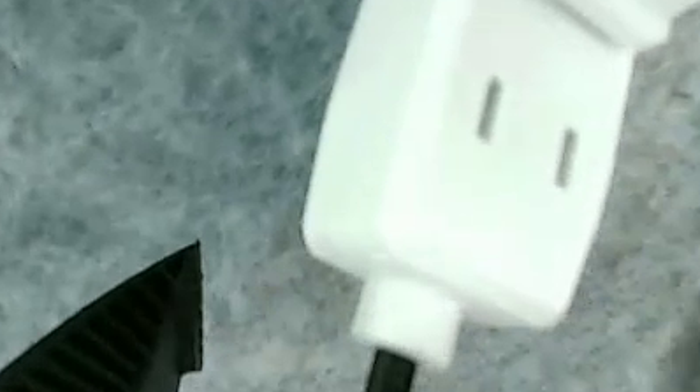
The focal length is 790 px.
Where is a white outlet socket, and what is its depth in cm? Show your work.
Pixel: (468, 148)
Edges: (340, 70), (614, 156)
Apparent size = sqrt((614 - 340)**2 + (156 - 70)**2) = 287 px
True size ~ 3.4 cm
Depth = focal length * true size / apparent size = 790 * 3.4 / 287 = 9.4 cm
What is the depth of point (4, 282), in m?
0.13
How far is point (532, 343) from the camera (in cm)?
15.0
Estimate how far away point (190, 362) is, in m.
0.12
